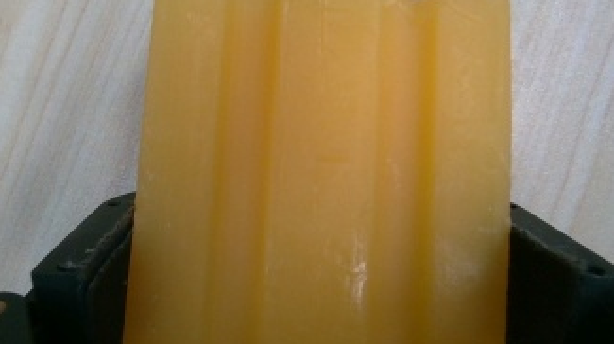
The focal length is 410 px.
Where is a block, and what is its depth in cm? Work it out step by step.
Pixel: (322, 208)
Edges: (136, 194), (508, 206)
Apparent span = sqrt((508 - 136)^2 + (206 - 194)^2) = 372 px
True span ≈ 6.2 cm
Depth = focal length * true span / apparent span = 410 * 6.2 / 372 = 6.8 cm
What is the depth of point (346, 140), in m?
0.07
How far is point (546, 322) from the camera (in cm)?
6.8
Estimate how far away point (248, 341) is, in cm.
6.6
